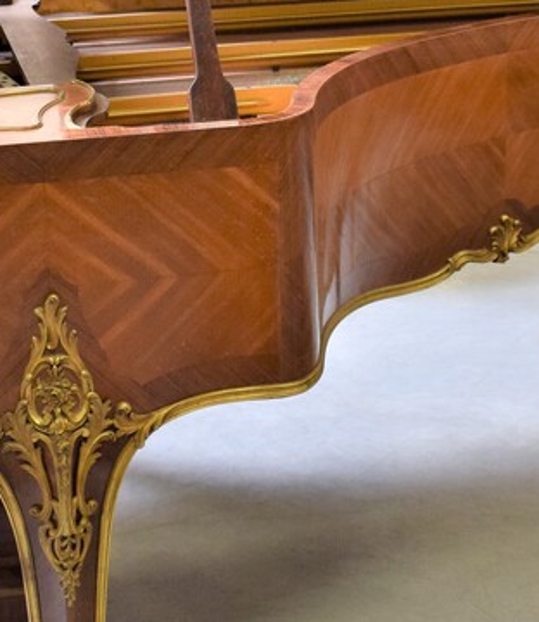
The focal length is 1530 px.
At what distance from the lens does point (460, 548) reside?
9.32ft

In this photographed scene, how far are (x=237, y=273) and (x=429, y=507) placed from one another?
4.13 ft

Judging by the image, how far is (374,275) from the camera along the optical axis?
2.23 m

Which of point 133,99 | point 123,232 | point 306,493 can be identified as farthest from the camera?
point 306,493

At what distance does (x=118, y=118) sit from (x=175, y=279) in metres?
0.46

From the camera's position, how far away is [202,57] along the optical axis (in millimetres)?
1878

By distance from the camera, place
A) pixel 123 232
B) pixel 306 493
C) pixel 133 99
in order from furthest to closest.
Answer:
pixel 306 493 > pixel 133 99 > pixel 123 232

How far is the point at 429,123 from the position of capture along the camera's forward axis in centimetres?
226

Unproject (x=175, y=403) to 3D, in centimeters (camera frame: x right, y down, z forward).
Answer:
(-12, 11, 190)

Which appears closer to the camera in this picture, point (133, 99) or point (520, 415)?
point (133, 99)

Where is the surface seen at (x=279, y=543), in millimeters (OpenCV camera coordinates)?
(16, 419, 2849)

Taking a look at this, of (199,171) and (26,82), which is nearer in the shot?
(199,171)

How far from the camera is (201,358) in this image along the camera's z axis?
1879mm

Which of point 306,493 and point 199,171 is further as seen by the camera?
point 306,493

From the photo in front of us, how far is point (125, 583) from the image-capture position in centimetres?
272

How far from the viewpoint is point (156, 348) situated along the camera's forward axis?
1857mm

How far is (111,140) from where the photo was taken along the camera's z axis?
1732mm

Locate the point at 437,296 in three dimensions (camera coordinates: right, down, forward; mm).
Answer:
(438, -41, 4030)

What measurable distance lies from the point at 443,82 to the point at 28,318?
79 centimetres

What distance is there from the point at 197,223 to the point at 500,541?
1.28 meters

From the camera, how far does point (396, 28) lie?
2.89m

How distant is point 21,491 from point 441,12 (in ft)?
4.95

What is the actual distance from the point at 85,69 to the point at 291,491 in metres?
0.96
